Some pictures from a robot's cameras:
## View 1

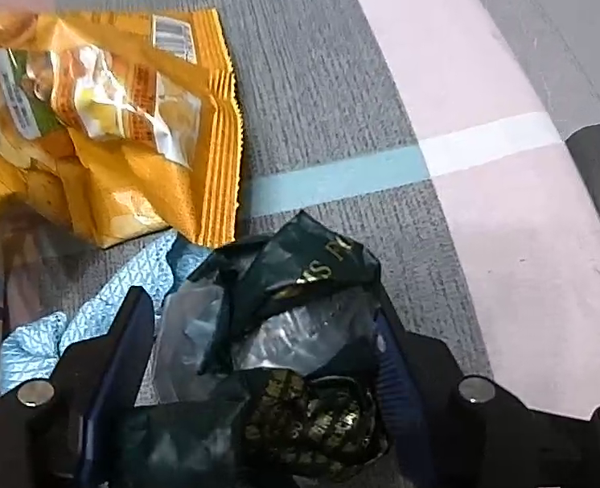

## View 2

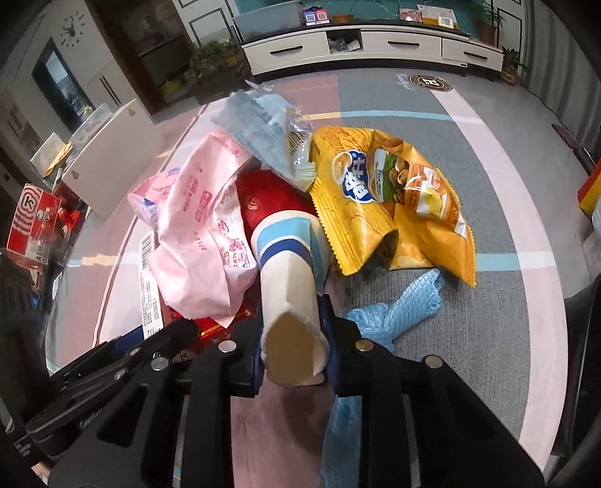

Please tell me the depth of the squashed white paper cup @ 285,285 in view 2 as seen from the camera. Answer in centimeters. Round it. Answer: Estimated at 8 cm.
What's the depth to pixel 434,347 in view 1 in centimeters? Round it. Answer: 9 cm from the camera.
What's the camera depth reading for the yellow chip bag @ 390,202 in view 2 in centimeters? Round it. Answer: It's 13 cm away.
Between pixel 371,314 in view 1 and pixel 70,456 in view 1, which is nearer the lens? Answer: Pixel 70,456 in view 1, I think.
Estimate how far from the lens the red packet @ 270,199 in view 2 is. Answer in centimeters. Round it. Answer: I'd say 14 cm.
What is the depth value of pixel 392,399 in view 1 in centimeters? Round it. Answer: The camera is 9 cm from pixel 392,399 in view 1.
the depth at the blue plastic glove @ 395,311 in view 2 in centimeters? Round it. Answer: 12 cm.
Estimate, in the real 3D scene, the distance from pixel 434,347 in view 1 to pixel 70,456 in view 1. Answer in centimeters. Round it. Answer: Close to 7 cm.
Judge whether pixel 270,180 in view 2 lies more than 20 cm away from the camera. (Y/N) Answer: N
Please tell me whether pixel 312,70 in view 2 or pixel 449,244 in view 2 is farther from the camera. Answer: Pixel 312,70 in view 2 is farther.
